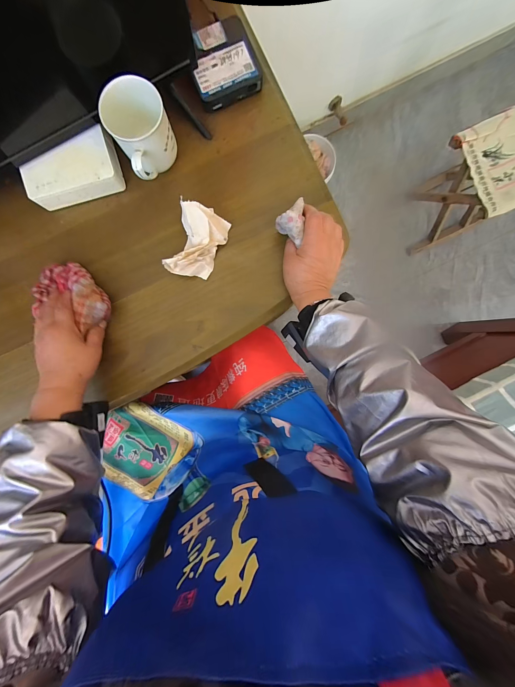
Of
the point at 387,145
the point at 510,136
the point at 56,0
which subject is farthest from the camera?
the point at 387,145

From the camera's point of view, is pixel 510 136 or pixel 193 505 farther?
pixel 510 136

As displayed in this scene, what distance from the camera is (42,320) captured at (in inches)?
14.39

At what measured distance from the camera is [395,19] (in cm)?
67.3

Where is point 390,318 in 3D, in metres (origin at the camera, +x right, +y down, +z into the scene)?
(0.520, -0.100, 1.009)

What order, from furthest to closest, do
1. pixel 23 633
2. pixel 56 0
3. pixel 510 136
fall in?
pixel 510 136, pixel 56 0, pixel 23 633

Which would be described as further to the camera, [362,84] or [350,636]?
[362,84]

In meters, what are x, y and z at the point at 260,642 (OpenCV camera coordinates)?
(0.002, 0.162, 0.139)

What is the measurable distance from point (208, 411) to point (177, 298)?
208 millimetres

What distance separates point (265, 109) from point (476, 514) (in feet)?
1.82

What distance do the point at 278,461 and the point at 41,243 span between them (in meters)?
0.50

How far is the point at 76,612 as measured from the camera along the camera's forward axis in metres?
0.22

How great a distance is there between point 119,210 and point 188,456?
42.8 cm

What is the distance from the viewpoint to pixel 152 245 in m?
0.41

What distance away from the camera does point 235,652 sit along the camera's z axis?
0.14 m

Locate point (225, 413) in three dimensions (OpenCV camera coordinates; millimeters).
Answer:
(-58, 125, 461)

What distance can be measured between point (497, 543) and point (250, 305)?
0.36 metres

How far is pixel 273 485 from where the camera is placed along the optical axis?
1.032 feet

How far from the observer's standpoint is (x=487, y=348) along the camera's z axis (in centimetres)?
66.5

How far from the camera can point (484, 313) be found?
99.7 centimetres

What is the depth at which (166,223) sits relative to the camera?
0.41m

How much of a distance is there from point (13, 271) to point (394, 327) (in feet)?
3.64
